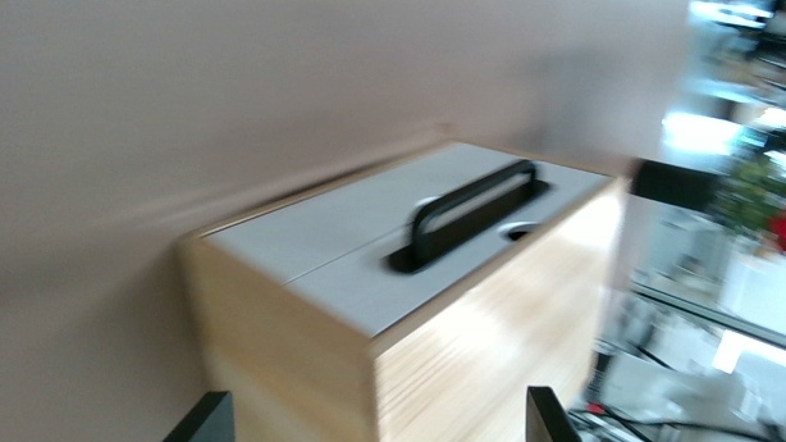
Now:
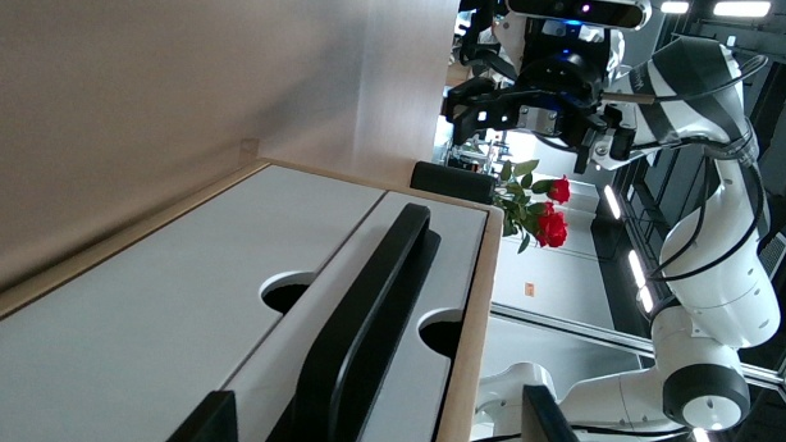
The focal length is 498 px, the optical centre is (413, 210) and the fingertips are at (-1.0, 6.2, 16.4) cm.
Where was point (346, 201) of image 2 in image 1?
[492, 162]
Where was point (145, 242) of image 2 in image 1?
[366, 179]
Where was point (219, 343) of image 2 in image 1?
[386, 221]
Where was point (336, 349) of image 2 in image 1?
[426, 211]
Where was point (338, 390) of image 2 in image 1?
[424, 228]
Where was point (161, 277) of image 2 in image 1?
[368, 194]
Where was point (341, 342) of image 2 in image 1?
[429, 208]
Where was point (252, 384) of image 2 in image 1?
[396, 236]
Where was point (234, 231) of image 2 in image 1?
[416, 176]
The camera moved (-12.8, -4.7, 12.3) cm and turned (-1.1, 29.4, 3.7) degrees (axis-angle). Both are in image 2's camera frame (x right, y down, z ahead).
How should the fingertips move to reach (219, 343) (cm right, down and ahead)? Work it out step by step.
Match in image 1: (386, 221)
Lens distortion: small
Corrected for the turn = (386, 221) rotated by (1.1, -29.4, -3.7) degrees = (97, 224)
Parallax in x = 97 − 219 = -122 px
Pixels from centre = 97 − 413 = -316 px
Depth = (focal length × move right − pixels from centre × move ahead) ÷ parallax = (498 × (-12.8) − (-316) × 12.3) ÷ (-122) = (-6374.4 − (-3886.8)) ÷ (-122) = -2487.6 ÷ (-122) = 20.4 cm
Right of the camera = (x − centre x) × depth ÷ focal length = (219 − 413) × 20.4 ÷ 498 = -7.9 cm
Down from the camera = (y − centre y) × depth ÷ focal length = (343 − 210) × 20.4 ÷ 498 = 5.4 cm
From the fingertips = (right, down, depth) − fingertips = (-7.9, 5.4, 20.4) − (-1.0, 6.2, 16.4) = (-6.9, -0.8, 4.0) cm
Would the fingertips close on that exact spot? no
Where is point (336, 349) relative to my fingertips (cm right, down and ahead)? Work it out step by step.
Match in image 1: (426, 211)
Lens distortion: small
Corrected for the turn = (426, 211) rotated by (1.1, -29.4, -3.7) degrees = (149, 209)
Parallax in x = 149 − 336 = -187 px
Pixels from centre = 149 − 413 = -264 px
Depth = (focal length × move right − pixels from centre × move ahead) ÷ parallax = (498 × (-12.8) − (-264) × 12.3) ÷ (-187) = (-6374.4 − (-3247.2)) ÷ (-187) = -3127.2 ÷ (-187) = 16.7 cm
Right of the camera = (x − centre x) × depth ÷ focal length = (336 − 413) × 16.7 ÷ 498 = -2.6 cm
Down from the camera = (y − centre y) × depth ÷ focal length = (349 − 210) × 16.7 ÷ 498 = 4.7 cm
From the fingertips = (right, down, depth) − fingertips = (-2.6, 4.7, 16.7) − (-1.0, 6.2, 16.4) = (-1.6, -1.5, 0.3) cm
Would the fingertips close on that exact spot? maybe
